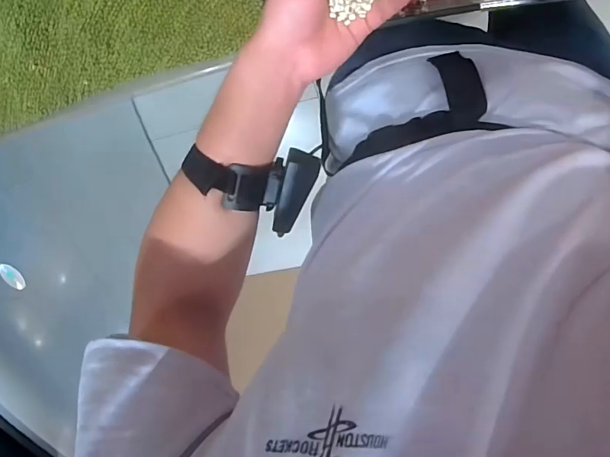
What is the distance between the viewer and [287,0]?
30.4 centimetres

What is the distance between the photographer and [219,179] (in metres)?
0.344

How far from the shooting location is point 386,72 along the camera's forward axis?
1.449 ft

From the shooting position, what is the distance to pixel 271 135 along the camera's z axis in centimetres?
36.5

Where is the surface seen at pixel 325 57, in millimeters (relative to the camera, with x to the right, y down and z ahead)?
(13, -130, 346)

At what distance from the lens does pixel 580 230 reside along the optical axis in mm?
249

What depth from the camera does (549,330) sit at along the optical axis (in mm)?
215

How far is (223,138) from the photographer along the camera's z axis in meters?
0.354

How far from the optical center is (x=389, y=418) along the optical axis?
0.201 metres

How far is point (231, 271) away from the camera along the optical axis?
0.388 meters

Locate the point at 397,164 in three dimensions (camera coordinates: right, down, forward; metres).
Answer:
(0.068, -0.046, 0.336)

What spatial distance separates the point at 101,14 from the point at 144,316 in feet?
1.014

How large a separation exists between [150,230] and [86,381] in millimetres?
143

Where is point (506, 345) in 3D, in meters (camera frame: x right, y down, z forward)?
(0.096, 0.061, 0.213)
